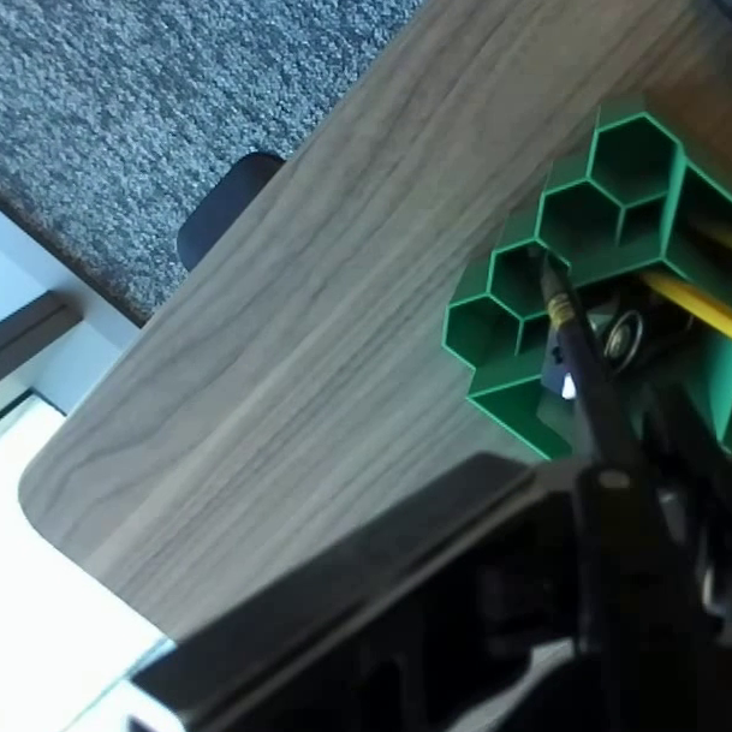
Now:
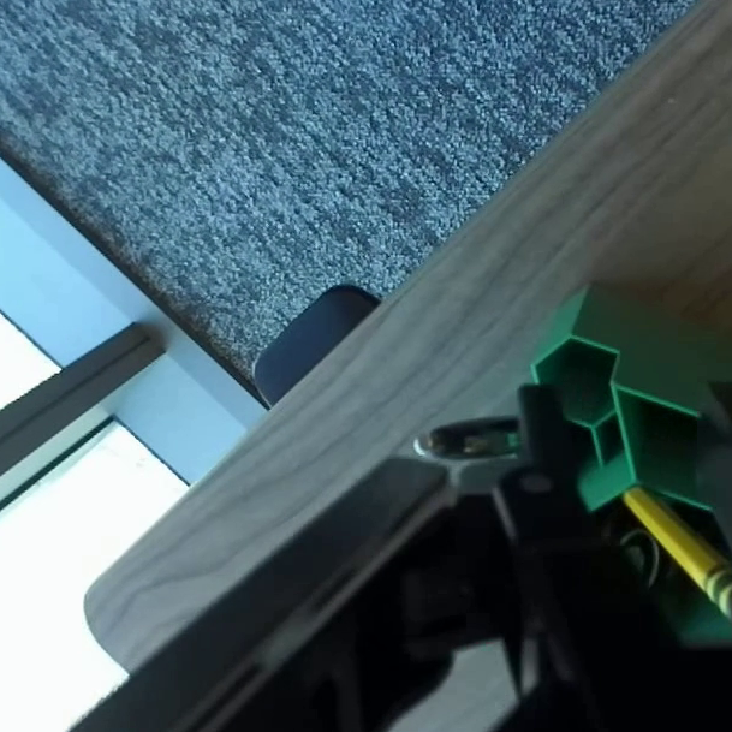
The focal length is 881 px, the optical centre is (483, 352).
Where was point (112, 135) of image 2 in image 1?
[16, 98]
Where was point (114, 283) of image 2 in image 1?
[26, 249]
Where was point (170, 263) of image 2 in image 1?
[83, 228]
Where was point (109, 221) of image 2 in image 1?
[18, 187]
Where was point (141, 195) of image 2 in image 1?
[50, 159]
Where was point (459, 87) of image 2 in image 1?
[368, 36]
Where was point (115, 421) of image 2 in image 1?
[35, 394]
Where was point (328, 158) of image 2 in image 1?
[241, 113]
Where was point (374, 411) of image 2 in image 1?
[292, 260]
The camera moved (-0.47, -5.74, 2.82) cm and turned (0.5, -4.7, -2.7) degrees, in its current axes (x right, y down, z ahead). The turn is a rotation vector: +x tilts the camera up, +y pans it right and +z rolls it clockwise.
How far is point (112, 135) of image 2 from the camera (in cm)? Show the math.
Same point in image 1: (16, 98)
Lens distortion: small
Corrected for the turn = (16, 98) rotated by (-0.5, 4.7, 2.7) degrees = (117, 97)
Shift in y = 97 − 135 = -38 px
Pixels from centre = 97 − 352 = -255 px
Depth = (focal length × move down − pixels from centre × move ahead) ÷ shift = (881 × (-5.74) − (-255) × 2.82) ÷ (-38) = (-5056.94 − (-719.1)) ÷ (-38) = -4337.84 ÷ (-38) = 114.2 cm
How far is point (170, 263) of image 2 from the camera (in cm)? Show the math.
Same point in image 1: (83, 228)
Lens distortion: small
Corrected for the turn = (83, 228) rotated by (-0.5, 4.7, 2.7) degrees = (173, 223)
Shift in y = 223 − 263 = -40 px
Pixels from centre = 223 − 352 = -129 px
Depth = (focal length × move down − pixels from centre × move ahead) ÷ shift = (881 × (-5.74) − (-129) × 2.82) ÷ (-40) = (-5056.94 − (-363.78)) ÷ (-40) = -4693.16 ÷ (-40) = 117.3 cm
